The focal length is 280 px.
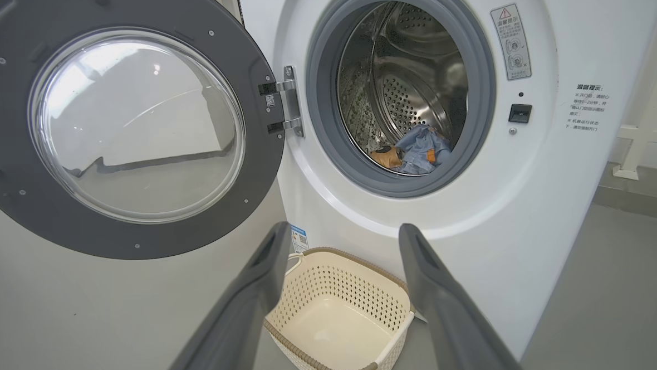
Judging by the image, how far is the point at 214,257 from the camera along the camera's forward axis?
0.829 m

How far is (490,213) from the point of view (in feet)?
1.204

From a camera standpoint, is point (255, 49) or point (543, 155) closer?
point (543, 155)

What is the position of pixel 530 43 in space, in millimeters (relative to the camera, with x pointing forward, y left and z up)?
(274, -212, 149)

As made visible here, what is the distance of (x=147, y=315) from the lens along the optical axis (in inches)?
26.35

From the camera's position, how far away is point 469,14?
0.300m

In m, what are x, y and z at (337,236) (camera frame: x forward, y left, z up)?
(0.612, -0.019, -0.115)

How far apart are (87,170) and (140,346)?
0.436 m

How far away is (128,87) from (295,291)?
477 millimetres

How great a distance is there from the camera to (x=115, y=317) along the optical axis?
2.211 feet

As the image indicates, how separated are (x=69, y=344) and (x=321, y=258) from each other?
0.615m

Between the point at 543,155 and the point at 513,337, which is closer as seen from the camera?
the point at 543,155

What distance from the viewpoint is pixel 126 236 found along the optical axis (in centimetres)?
44.4

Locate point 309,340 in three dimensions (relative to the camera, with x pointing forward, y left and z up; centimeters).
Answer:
(56.6, 4.0, -32.1)

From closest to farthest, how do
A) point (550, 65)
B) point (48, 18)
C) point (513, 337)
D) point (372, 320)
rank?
point (550, 65), point (48, 18), point (513, 337), point (372, 320)

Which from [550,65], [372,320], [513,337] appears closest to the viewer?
[550,65]

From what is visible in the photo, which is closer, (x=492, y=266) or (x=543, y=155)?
(x=543, y=155)

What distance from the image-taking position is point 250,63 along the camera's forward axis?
463 mm

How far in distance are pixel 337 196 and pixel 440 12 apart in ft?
1.199

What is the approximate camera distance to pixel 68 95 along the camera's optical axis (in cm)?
34.6

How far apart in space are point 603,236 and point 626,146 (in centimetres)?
28.6

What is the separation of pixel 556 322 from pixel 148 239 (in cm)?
77.2

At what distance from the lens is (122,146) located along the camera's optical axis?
15.50 inches
